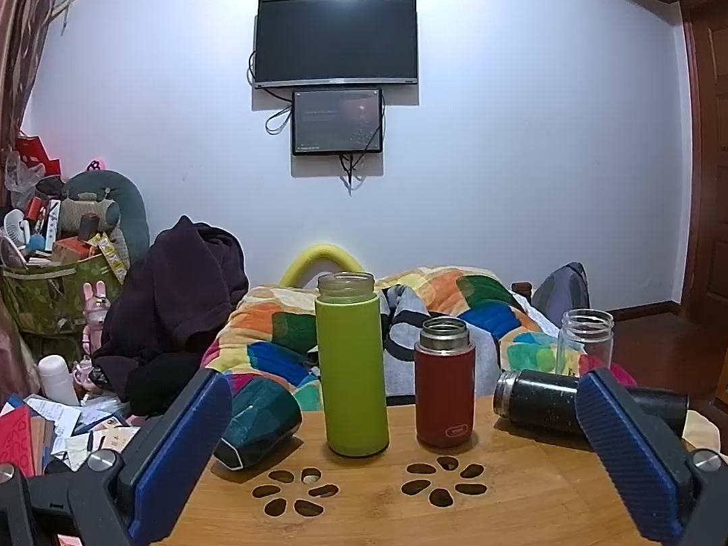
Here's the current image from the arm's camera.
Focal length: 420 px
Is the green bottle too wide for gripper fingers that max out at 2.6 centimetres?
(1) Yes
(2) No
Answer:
1
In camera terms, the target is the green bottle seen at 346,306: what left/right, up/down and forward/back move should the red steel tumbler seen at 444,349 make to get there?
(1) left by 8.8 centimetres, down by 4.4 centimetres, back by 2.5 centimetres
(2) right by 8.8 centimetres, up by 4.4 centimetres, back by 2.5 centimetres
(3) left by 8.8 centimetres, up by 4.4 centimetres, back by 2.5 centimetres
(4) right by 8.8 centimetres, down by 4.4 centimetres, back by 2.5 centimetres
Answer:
3
